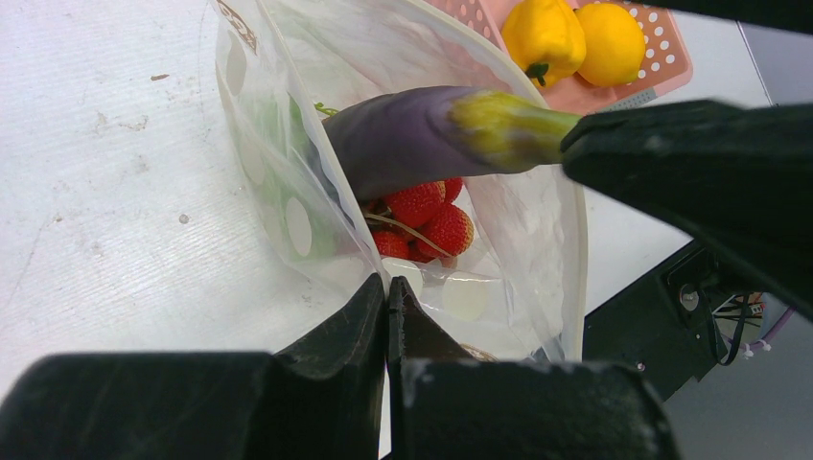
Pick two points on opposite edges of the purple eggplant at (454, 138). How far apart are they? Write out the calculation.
Actual span ≈ 2.9 cm
Endpoints: (445, 86), (461, 176)
Apparent span = √((461 − 445)² + (176 − 86)²) = 91 px
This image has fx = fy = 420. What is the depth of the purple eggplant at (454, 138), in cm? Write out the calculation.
Depth = focal length × actual span / apparent span = 420 × 2.9 / 91 = 13.4 cm
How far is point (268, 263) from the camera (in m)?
0.324
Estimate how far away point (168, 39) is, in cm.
31.6
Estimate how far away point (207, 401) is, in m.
0.031
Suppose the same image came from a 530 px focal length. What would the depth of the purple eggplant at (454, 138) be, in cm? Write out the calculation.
Depth = focal length × actual span / apparent span = 530 × 2.9 / 91 = 16.9 cm
